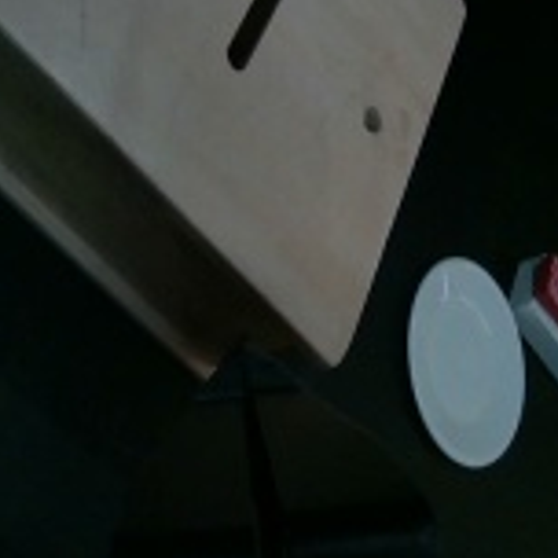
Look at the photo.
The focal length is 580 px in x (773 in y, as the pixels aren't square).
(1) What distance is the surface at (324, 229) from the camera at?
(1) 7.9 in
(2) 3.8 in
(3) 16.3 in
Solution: (1) 7.9 in
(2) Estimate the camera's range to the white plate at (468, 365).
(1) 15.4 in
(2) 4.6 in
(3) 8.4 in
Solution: (1) 15.4 in
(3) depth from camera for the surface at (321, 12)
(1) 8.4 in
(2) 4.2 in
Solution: (1) 8.4 in
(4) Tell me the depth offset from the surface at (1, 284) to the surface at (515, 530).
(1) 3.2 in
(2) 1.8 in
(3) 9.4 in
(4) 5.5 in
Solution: (4) 5.5 in
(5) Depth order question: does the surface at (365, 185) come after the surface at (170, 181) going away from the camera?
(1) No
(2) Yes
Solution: (2) Yes
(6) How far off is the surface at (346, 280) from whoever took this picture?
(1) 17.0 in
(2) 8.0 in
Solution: (2) 8.0 in
